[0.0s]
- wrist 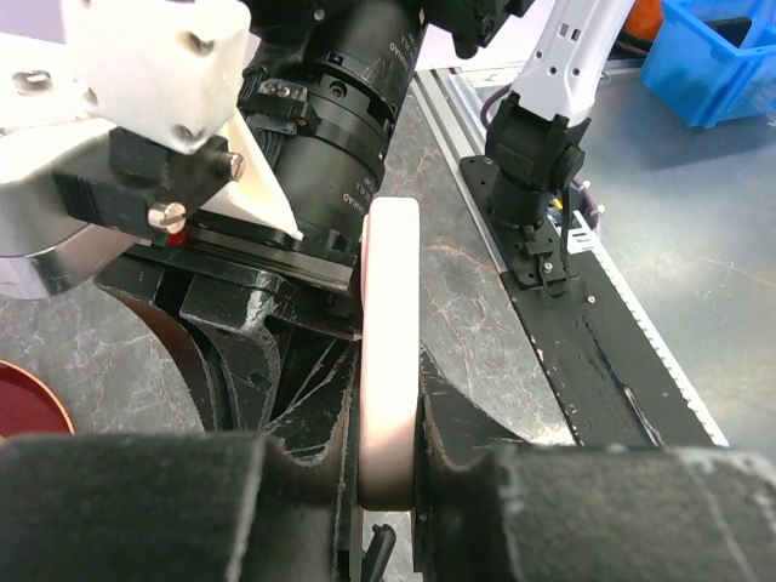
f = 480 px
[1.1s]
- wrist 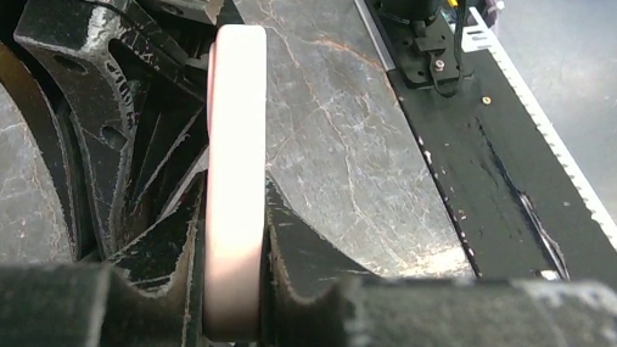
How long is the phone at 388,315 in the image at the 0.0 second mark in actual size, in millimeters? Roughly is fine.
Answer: 68 mm
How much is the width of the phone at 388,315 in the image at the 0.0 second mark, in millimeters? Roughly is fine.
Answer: 12 mm
